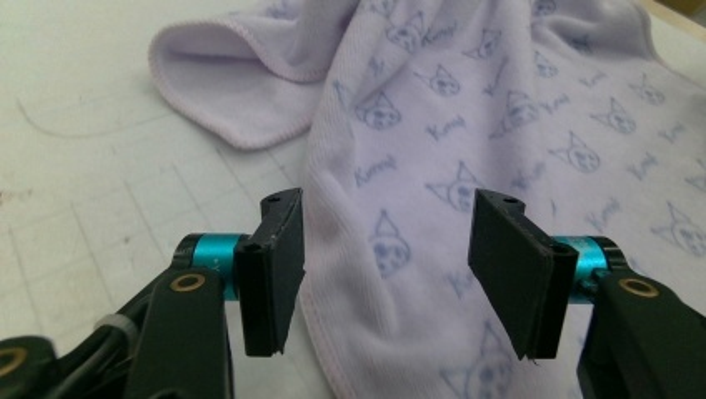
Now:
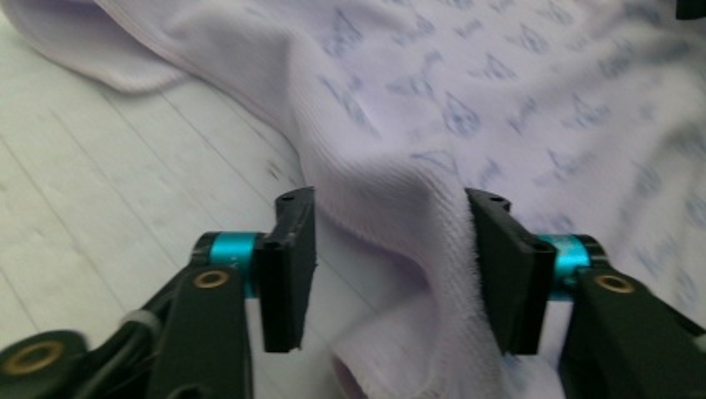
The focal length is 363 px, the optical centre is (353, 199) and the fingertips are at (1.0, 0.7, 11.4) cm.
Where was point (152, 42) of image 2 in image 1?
[275, 96]
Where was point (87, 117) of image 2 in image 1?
[202, 172]
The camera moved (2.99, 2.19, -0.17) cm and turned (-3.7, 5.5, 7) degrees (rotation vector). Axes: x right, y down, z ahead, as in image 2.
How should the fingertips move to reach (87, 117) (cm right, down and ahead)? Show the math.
Match in image 1: (202, 172)
Lens distortion: small
Corrected for the turn = (202, 172) rotated by (3.7, -5.5, -7) degrees = (155, 168)
Shift in x = 155 - 87 = 68 px
Pixels from centre = 155 - 353 = -198 px
Depth = (focal length * move right - pixels from centre * move ahead) / shift = (363 * 2.99 - (-198) * (-0.17)) / 68 = (1085.37 - 33.66) / 68 = 1051.71 / 68 = 15.5 cm
Right of the camera ~ -11.5 cm
Down from the camera ~ -3.6 cm
From the fingertips = (right, down, depth) - fingertips = (-11.5, -3.6, 15.5) - (1.0, 0.7, 11.4) = (-12.5, -4.3, 4.1) cm
Is that point where the fingertips would close? no
